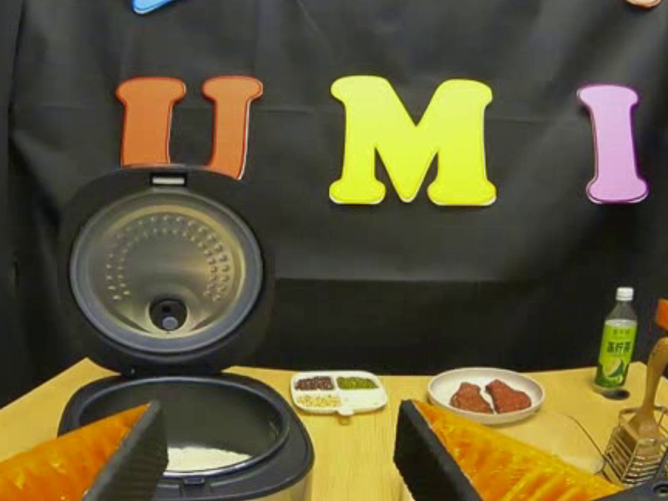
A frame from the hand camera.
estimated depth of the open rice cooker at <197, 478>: 0.32 m
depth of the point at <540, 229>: 0.98 m
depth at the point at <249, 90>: 0.95 m
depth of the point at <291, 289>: 0.99 m
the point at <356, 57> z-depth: 0.96 m
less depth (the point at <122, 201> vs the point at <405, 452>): the point at <405, 452>
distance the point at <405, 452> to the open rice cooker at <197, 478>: 0.25 m
